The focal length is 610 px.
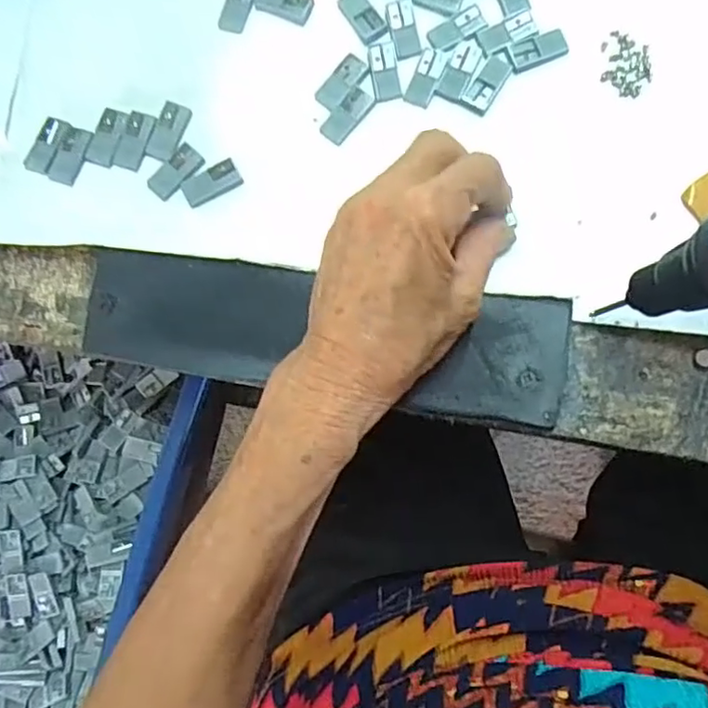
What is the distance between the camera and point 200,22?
1.000ft

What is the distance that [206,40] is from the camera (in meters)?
0.304

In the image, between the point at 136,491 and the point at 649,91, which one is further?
the point at 136,491

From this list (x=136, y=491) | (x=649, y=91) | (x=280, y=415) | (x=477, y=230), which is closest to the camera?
(x=280, y=415)

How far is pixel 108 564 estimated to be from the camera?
38.0 centimetres

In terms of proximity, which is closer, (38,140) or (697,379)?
(697,379)

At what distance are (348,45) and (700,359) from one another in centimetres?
22.0

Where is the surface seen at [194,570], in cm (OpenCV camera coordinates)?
(-5.9, 8.0, 22.6)

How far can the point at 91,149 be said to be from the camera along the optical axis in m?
0.295

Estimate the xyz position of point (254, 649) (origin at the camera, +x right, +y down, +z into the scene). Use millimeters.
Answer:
(-38, 112, 231)

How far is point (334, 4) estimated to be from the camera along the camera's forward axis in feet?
0.989

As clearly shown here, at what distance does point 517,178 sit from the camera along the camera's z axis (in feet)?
0.933

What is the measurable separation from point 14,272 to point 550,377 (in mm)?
254

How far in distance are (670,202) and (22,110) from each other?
0.313 m

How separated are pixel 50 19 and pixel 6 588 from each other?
0.337 metres

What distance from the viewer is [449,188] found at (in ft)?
0.724

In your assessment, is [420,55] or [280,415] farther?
[420,55]

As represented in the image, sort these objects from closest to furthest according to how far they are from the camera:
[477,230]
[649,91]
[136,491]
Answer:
1. [477,230]
2. [649,91]
3. [136,491]

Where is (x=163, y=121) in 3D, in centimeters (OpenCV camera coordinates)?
(-9.2, -11.3, 29.5)

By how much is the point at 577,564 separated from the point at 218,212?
0.870 feet

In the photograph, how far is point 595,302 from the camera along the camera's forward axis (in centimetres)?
26.6

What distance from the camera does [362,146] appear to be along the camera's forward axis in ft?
0.952
